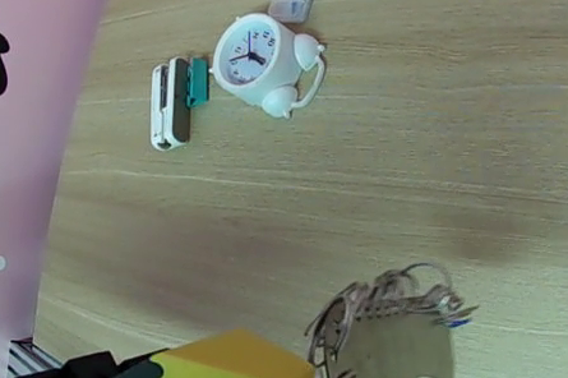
<question>What would you say the width of the white alarm clock is?</question>
<answer>8.2 centimeters</answer>
<question>How far away does the white alarm clock sit from the point where this was shot?</question>
<answer>52.4 centimeters</answer>
